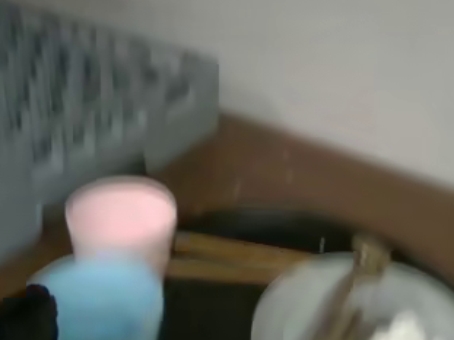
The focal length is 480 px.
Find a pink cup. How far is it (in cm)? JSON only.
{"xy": [123, 207], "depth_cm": 37.6}
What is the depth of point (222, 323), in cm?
37.9
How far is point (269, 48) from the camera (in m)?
0.71
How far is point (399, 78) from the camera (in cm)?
63.5
